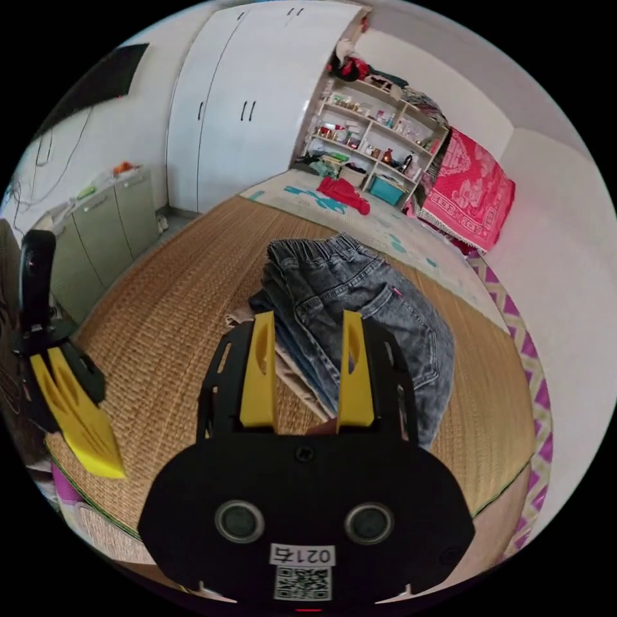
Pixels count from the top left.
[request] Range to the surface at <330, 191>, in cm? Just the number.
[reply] 113.6
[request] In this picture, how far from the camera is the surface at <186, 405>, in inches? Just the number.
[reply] 8.5
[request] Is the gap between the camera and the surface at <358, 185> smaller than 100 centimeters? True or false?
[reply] false
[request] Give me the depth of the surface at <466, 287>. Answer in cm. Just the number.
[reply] 101.9
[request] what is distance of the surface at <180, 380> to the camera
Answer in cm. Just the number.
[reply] 23.3
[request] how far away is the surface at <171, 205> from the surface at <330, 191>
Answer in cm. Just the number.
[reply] 214.0
